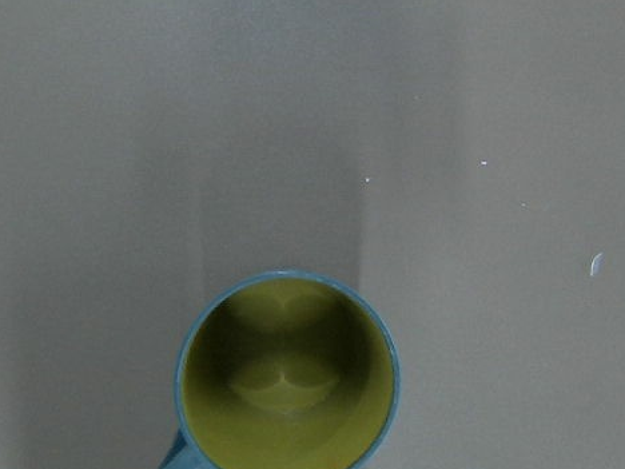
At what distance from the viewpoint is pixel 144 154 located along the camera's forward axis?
0.320 metres

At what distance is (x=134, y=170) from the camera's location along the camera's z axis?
320 mm

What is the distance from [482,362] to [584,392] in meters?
0.057

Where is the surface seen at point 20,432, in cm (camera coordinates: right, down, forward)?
(-15.4, 10.4, 31.5)

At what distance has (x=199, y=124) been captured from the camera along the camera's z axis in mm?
323

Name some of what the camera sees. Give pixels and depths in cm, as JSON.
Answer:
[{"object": "cup", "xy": [287, 384], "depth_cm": 32.5}]

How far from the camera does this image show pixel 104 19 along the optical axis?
0.319 metres

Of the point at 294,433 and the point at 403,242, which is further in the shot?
the point at 403,242

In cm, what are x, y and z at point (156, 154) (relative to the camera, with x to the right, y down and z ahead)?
(-8.2, -4.2, 32.1)

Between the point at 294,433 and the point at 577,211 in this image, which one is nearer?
the point at 294,433

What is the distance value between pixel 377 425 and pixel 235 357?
3.92 inches

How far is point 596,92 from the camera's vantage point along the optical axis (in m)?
0.338

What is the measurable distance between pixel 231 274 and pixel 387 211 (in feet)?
0.292

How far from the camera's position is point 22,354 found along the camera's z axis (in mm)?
315

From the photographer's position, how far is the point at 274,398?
32.4 centimetres

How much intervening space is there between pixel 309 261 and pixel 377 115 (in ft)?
0.279

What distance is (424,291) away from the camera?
13.02 inches
